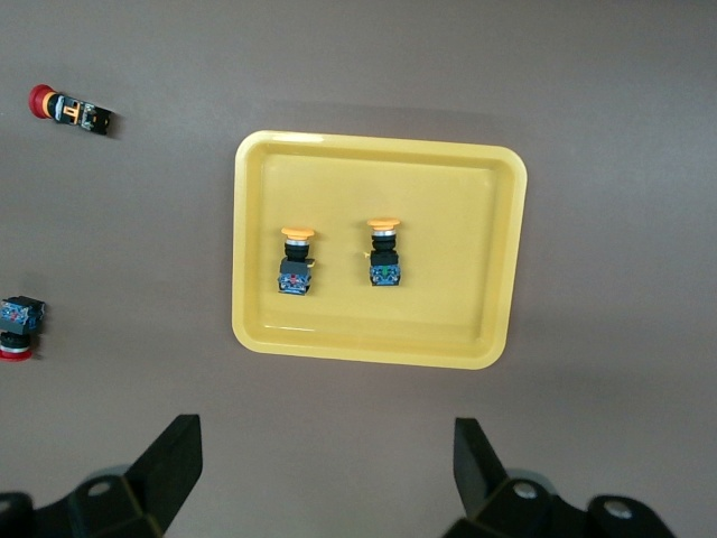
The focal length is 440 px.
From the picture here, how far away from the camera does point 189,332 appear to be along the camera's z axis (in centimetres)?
56.7

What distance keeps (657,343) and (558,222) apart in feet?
0.667

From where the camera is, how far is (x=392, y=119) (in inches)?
20.04

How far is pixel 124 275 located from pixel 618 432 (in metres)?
0.676

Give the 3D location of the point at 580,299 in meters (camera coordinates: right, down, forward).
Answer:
(0.273, 0.036, 0.537)

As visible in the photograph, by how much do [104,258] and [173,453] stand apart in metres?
0.510

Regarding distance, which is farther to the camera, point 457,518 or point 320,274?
point 457,518

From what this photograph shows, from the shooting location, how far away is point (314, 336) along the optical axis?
555 mm

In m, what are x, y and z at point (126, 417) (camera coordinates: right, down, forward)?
(-0.324, 0.202, 0.592)

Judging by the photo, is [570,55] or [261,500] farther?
[261,500]

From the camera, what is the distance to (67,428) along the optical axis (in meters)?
0.599

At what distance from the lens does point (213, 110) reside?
51.5cm

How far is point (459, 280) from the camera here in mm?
540

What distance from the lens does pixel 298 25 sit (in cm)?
49.5

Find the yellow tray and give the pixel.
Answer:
(494, 258)

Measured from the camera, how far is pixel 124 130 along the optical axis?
20.59 inches

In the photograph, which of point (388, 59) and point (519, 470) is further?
point (519, 470)

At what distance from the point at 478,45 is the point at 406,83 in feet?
0.301
